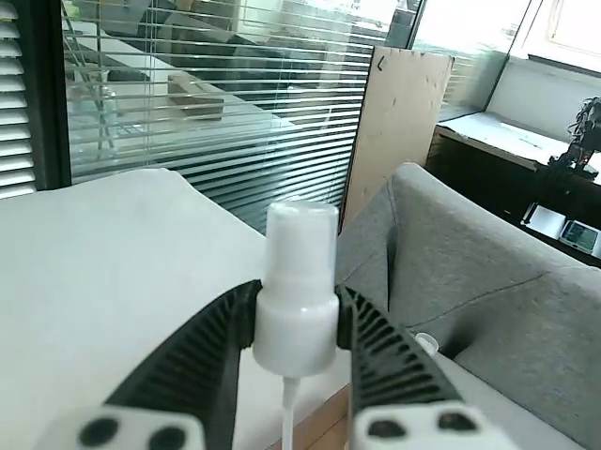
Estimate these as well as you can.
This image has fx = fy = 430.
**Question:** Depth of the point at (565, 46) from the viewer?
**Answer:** 2.16 m.

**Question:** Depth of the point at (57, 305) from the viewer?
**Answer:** 0.47 m.

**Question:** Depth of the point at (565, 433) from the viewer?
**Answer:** 0.44 m.

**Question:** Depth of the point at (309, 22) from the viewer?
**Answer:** 1.03 m.

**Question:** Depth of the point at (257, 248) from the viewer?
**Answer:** 0.64 m.

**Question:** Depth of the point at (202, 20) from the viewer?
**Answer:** 0.81 m.

